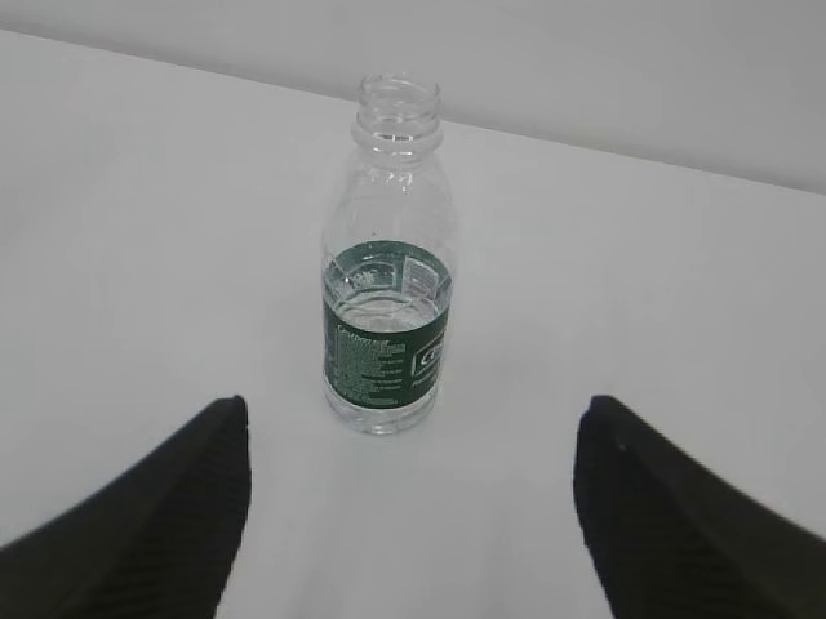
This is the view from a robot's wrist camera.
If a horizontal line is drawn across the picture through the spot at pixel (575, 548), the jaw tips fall above it.
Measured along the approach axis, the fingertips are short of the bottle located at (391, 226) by 0.134 m.
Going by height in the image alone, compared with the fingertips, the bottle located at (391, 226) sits higher.
